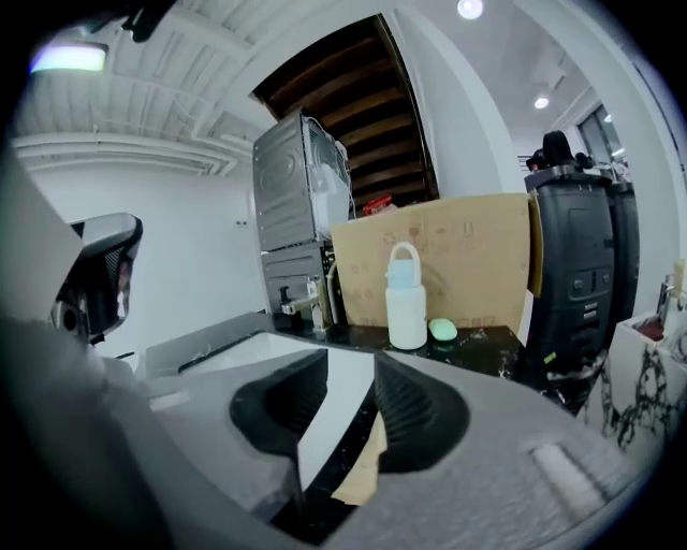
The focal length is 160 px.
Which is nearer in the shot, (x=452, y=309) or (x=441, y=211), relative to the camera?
(x=441, y=211)

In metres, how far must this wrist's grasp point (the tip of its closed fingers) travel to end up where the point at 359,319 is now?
0.40

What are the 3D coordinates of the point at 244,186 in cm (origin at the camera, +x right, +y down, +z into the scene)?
(-170.4, -139.1, 221.8)

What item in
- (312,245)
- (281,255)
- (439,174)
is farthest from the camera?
(439,174)

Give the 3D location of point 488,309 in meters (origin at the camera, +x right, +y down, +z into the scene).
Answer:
(0.349, 0.096, 0.322)

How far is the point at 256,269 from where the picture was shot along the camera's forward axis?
2428 mm

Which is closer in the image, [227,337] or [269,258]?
[227,337]

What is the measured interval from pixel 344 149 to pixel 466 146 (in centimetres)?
93.3

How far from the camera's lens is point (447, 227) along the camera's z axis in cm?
32.2

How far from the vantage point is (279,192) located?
2.840 ft

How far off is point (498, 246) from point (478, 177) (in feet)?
1.79

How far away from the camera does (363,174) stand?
1.96 meters

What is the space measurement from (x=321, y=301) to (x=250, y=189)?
2835 mm

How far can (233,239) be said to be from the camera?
212.2 centimetres

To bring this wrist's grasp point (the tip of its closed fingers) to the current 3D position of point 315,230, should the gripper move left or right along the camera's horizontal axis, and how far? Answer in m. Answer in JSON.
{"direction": "left", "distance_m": 0.164}

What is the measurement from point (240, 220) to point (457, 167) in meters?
2.76

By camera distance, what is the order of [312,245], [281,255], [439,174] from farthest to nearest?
[439,174]
[281,255]
[312,245]

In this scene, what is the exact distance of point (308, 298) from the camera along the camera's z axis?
0.43 metres

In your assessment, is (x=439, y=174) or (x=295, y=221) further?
(x=439, y=174)

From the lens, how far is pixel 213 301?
1.84m

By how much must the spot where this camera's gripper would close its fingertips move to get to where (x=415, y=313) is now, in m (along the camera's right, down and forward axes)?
(0.145, 0.033, 0.205)

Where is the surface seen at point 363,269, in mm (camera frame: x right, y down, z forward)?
(42, -6, 439)

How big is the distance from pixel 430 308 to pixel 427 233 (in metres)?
0.19

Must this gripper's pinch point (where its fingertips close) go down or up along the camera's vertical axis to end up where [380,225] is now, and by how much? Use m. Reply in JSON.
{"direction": "up", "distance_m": 0.167}

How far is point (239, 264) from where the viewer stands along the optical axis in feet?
7.23

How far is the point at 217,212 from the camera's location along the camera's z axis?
1.89 metres

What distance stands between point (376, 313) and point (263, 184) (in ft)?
3.41
